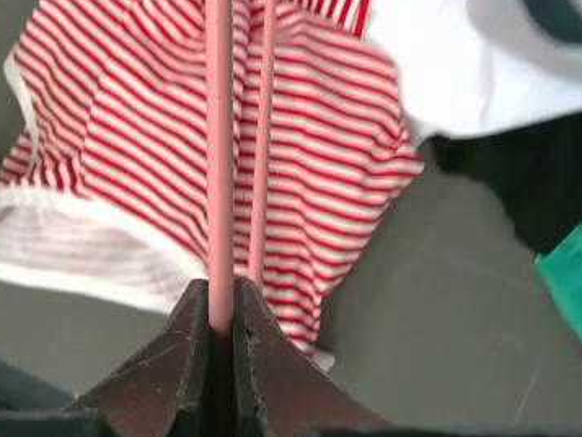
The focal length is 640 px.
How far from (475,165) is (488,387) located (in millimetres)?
136

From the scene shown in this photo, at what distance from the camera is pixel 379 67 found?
1.209 feet

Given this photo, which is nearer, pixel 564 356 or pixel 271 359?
pixel 271 359

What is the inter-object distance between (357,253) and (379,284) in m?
0.040

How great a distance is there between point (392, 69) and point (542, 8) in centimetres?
19.9

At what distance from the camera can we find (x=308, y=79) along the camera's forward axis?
354mm

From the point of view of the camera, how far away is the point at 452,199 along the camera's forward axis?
0.403m

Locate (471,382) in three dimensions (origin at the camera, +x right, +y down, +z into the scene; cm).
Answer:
(10.9, 9.9, 39.8)

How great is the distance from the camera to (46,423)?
0.033 metres

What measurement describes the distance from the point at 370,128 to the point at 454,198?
7.8 cm

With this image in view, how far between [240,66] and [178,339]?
27.4 cm

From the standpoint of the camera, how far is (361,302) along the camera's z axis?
0.409 metres

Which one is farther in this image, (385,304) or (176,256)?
(385,304)

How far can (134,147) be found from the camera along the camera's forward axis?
0.366m

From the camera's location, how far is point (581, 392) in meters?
0.389

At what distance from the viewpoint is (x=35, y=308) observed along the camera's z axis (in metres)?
0.441

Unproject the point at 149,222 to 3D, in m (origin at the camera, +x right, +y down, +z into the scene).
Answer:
(-0.084, 0.002, 0.374)

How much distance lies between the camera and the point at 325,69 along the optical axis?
14.19 inches

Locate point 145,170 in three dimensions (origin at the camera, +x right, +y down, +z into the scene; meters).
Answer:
(-0.085, -0.028, 0.368)

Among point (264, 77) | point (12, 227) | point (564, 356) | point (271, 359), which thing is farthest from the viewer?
point (12, 227)

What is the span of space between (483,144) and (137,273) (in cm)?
22.2

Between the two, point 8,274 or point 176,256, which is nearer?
point 176,256

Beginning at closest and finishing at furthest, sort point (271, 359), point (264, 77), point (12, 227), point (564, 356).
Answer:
point (271, 359), point (264, 77), point (564, 356), point (12, 227)
